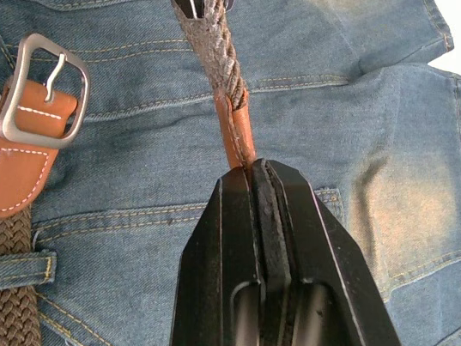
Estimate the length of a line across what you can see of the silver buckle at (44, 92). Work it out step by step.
Real span ≈ 3.8 cm
Edges: (11, 83), (87, 104)
Span in pixels = √((87 − 11)² + (104 − 83)²) = 79 px
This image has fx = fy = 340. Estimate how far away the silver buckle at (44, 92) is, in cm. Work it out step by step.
Distance from the camera = focal length × real span / span in pixels = 340 × 3.8 / 79 = 16.4 cm
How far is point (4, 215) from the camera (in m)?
0.149
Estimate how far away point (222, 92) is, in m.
0.099
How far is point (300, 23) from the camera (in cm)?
28.9
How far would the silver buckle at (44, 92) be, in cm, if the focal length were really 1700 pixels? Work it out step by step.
Distance from the camera = focal length × real span / span in pixels = 1700 × 3.8 / 79 = 81.8 cm
